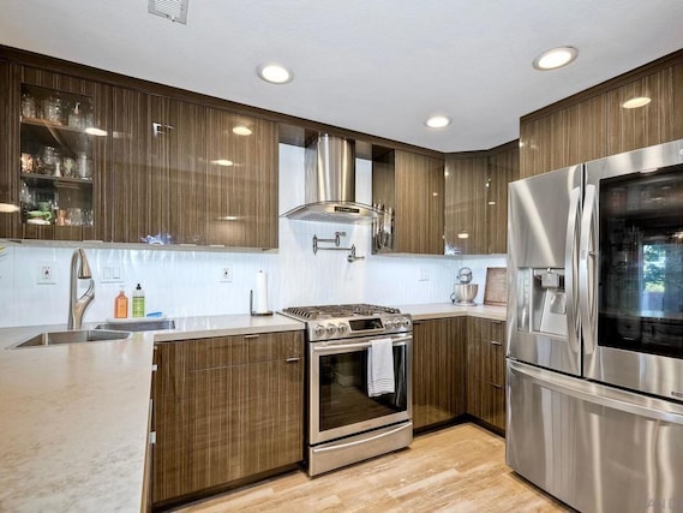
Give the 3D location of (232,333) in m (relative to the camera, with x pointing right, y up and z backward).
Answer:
(-0.59, -0.42, -2.05)

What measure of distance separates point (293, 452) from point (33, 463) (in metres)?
1.75

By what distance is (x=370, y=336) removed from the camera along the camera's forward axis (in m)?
2.37

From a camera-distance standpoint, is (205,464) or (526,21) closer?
(526,21)

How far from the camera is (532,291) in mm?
2049

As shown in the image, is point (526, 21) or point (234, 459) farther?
point (234, 459)

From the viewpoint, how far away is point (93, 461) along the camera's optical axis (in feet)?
2.19

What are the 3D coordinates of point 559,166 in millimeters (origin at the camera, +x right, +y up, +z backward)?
(1280, 526, -2130)

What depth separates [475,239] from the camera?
3.18 metres

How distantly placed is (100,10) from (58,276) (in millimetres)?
1418

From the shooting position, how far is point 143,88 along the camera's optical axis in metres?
2.12

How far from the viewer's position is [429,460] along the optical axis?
238cm

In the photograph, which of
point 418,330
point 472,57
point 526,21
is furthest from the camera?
point 418,330

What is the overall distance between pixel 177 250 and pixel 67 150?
77 centimetres

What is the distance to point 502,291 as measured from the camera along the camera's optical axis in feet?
10.7

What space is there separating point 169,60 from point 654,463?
2.87 m

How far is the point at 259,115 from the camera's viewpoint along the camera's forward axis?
243 cm

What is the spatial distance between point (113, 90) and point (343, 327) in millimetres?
1825

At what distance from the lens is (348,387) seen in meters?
2.34

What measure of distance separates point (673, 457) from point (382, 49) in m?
2.15

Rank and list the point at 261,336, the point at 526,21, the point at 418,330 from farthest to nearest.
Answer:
1. the point at 418,330
2. the point at 261,336
3. the point at 526,21

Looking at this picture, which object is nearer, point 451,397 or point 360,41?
point 360,41

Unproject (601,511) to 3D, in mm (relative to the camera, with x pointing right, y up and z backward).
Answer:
(1216, -1186, -1688)
